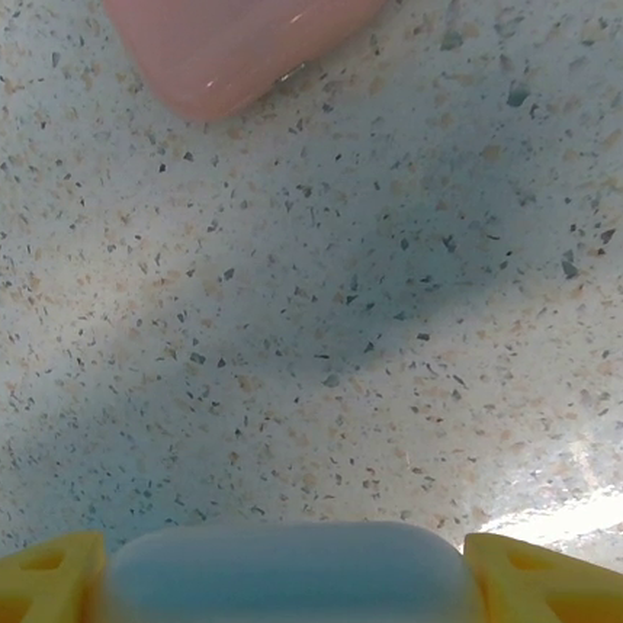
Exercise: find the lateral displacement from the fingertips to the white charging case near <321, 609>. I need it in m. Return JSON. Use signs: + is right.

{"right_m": 0.004}

